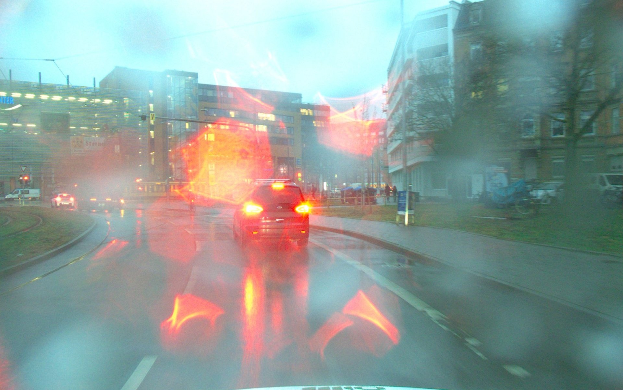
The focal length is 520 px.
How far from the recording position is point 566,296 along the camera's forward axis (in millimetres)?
7347

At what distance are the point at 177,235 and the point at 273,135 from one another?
35039 mm

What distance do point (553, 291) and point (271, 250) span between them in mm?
7216

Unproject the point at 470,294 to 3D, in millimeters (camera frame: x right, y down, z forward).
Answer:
(2362, 1498, 8064)

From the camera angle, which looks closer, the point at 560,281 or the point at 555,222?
the point at 560,281

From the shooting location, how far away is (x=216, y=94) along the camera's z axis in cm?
4659

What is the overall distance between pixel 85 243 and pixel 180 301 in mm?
9089

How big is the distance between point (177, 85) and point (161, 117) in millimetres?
2009

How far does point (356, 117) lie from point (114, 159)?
46791 millimetres

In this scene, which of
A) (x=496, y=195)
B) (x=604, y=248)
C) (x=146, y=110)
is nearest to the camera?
(x=604, y=248)

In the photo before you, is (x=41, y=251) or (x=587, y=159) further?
(x=587, y=159)

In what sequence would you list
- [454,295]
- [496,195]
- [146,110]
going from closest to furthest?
[454,295], [496,195], [146,110]

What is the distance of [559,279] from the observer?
845 centimetres

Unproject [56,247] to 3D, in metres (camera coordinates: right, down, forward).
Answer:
(-6.67, 1.36, 13.47)

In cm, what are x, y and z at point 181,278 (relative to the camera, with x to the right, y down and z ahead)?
(-244, 148, 945)

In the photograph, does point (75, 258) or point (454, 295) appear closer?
point (454, 295)

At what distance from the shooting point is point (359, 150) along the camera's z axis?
28.1 m

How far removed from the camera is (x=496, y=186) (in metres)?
28.0

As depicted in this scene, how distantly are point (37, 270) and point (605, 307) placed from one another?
32.4ft

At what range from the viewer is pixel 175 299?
753cm

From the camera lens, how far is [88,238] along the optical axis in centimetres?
1735

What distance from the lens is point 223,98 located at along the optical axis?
46.8 m

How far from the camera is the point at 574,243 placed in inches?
478
